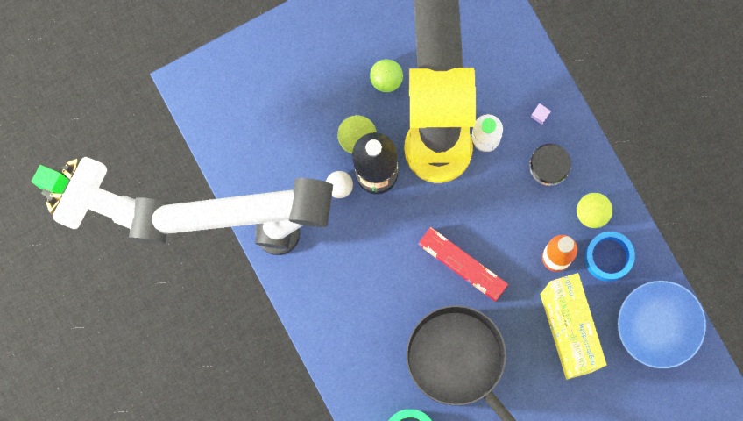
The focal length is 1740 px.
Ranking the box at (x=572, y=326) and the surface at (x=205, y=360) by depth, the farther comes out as the surface at (x=205, y=360).
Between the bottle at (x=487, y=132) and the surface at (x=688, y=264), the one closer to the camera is the bottle at (x=487, y=132).
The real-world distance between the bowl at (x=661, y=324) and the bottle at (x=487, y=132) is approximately 0.54 m.
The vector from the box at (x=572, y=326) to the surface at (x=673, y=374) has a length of 0.37 m.
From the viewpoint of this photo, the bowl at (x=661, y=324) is 3.60 m away.
